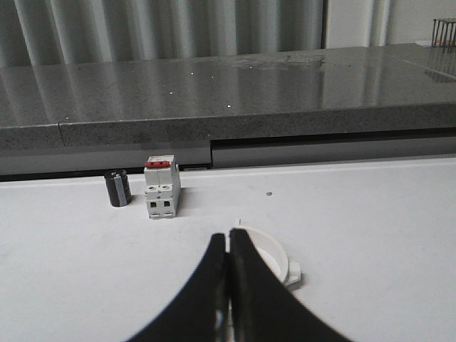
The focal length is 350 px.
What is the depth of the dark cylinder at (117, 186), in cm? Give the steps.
Real span ≈ 5.2 cm
Opposite edges: (114, 169), (122, 206)
Span in the image = sqrt((122 - 114)^2 + (206 - 169)^2) = 38 px
Depth = focal length * real span / span in the image = 350 * 5.2 / 38 = 47.9 cm
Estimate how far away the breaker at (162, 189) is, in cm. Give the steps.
Real span ≈ 8.0 cm
Opposite edges: (160, 156), (164, 216)
Span in the image = sqrt((164 - 160)^2 + (216 - 156)^2) = 60 px
Depth = focal length * real span / span in the image = 350 * 8.0 / 60 = 46.7 cm
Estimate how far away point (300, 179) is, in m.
0.532
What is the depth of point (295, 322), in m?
0.066
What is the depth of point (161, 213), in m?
0.456
